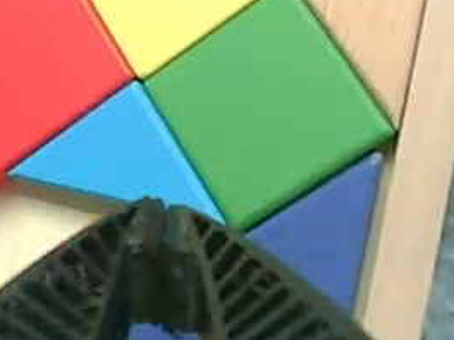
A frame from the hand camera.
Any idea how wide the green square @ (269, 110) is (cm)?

3.5 cm

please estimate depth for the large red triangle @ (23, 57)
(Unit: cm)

16.2 cm

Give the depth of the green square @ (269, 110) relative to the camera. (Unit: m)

0.144 m

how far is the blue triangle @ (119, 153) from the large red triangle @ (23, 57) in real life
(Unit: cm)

3.0 cm

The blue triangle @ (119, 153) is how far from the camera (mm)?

153 mm

